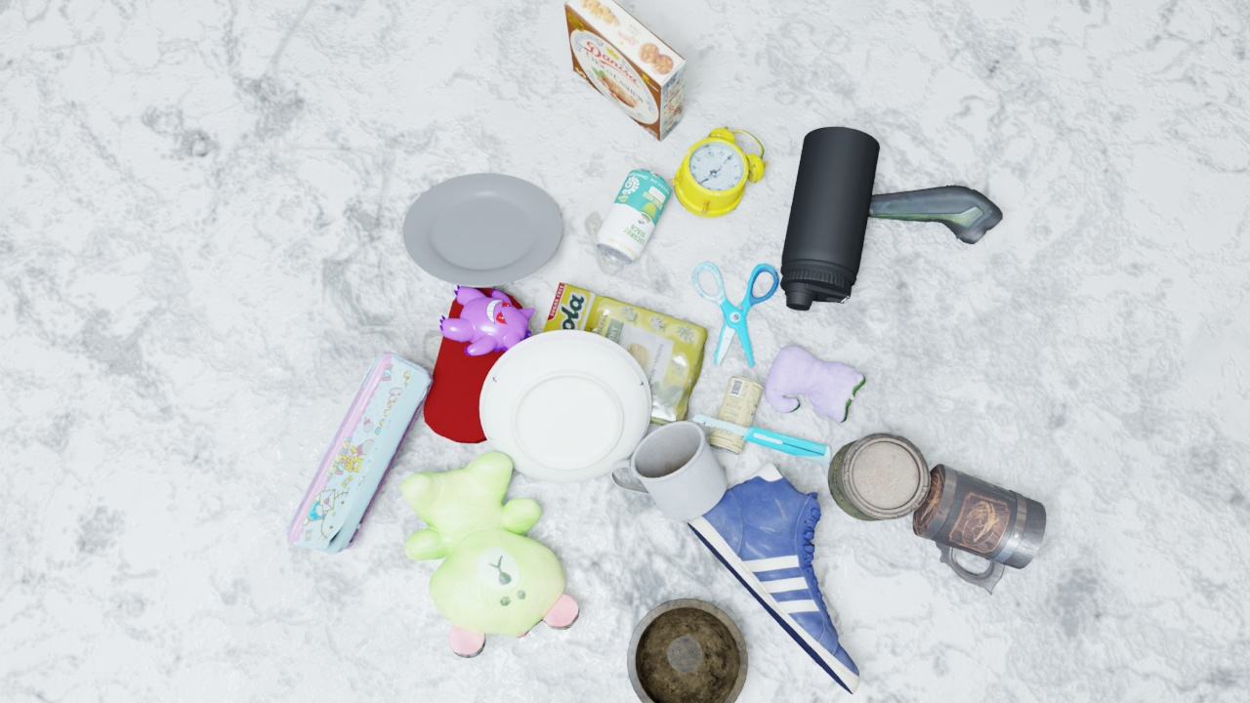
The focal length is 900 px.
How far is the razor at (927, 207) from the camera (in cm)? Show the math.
Edge pixels: (875, 194), (994, 227)
Physical span across the line of sight ≈ 14.0 cm
Span in pixels = √((994 - 875)² + (227 - 194)²) = 123 px
Depth = focal length × physical span / span in pixels = 900 × 14.0 / 123 = 102.4 cm
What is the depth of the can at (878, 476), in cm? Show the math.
Edge pixels: (828, 476), (930, 476)
Physical span across the line of sight ≈ 10.8 cm
Span in pixels = 930 - 828 = 102 px
Depth = focal length × physical span / span in pixels = 900 × 10.8 / 102 = 95.3 cm
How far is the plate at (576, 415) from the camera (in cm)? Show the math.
Edge pixels: (479, 405), (652, 405)
Physical span across the line of sight ≈ 18.1 cm
Span in pixels = 652 - 479 = 173 px
Depth = focal length × physical span / span in pixels = 900 × 18.1 / 173 = 94.2 cm
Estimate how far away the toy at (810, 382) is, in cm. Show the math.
Edge pixels: (769, 369), (852, 400)
Physical span across the line of sight ≈ 9.7 cm
Span in pixels = √((852 - 769)² + (400 - 369)²) = 89 px
Depth = focal length × physical span / span in pixels = 900 × 9.7 / 89 = 98.1 cm
